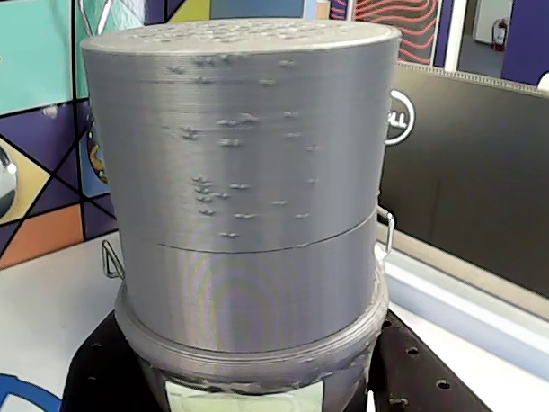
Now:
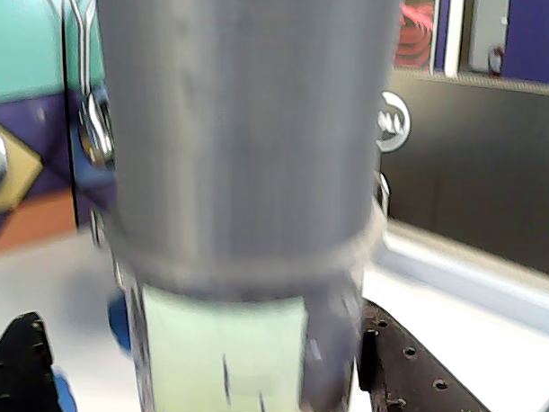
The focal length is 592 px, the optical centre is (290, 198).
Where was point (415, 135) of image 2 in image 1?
[418, 129]
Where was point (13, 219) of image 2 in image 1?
[21, 229]
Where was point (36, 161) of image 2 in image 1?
[43, 171]
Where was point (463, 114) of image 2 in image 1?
[467, 113]
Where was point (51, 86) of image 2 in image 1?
[59, 97]
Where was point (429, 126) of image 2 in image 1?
[431, 121]
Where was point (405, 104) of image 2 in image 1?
[409, 99]
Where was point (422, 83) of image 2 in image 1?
[426, 78]
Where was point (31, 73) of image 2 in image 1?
[40, 85]
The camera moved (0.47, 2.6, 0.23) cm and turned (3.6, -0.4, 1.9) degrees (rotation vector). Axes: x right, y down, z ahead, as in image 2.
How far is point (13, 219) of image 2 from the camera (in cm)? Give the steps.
Same point in image 1: (21, 229)
Lens distortion: too large to triangulate
Estimated depth ~ 26.9 cm
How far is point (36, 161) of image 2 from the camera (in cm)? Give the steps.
Same point in image 1: (43, 171)
Lens distortion: too large to triangulate
Estimated depth ~ 26.9 cm
